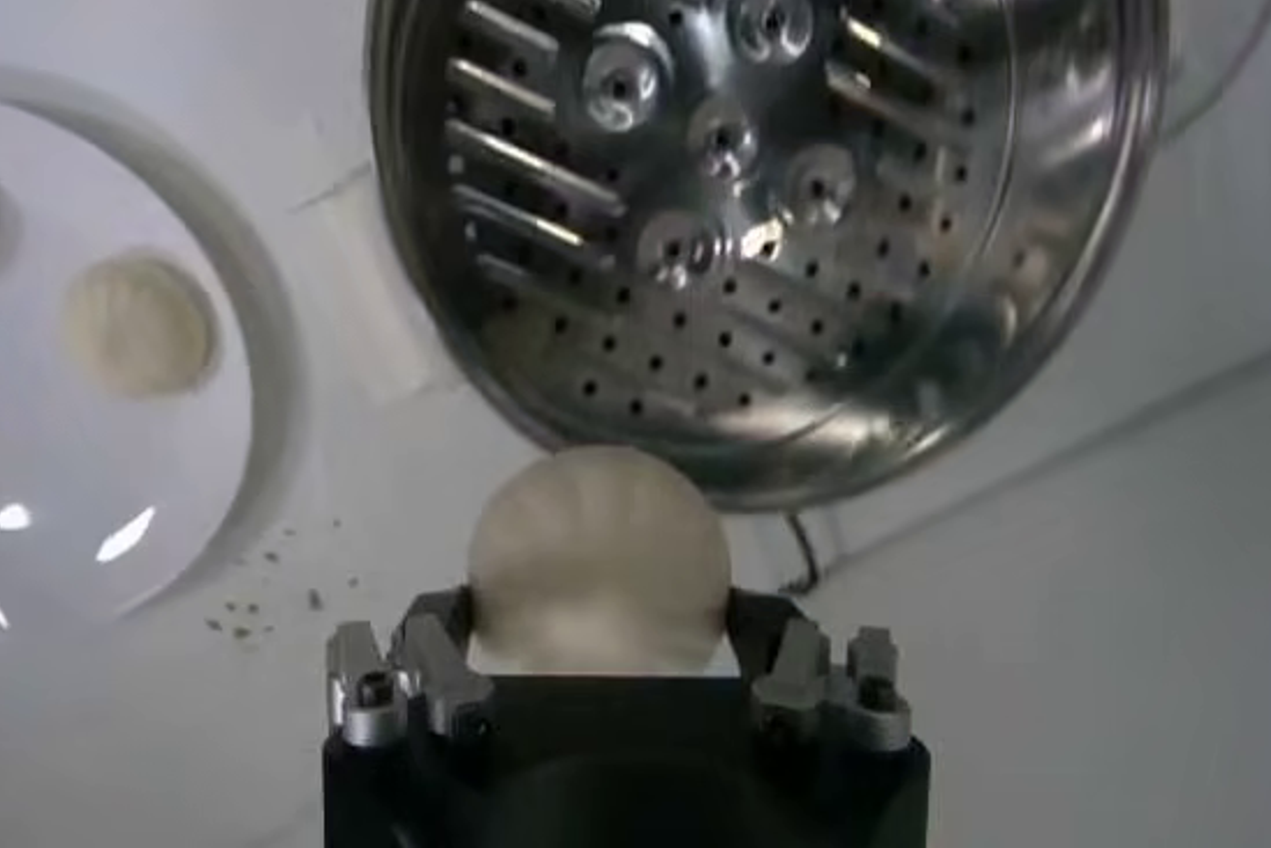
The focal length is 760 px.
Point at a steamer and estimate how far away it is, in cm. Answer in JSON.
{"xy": [762, 216], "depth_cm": 34.5}
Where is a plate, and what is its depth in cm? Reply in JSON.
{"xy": [163, 459], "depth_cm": 48.2}
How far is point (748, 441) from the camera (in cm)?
34.0
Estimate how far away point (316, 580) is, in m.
0.522
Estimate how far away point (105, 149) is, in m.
0.436
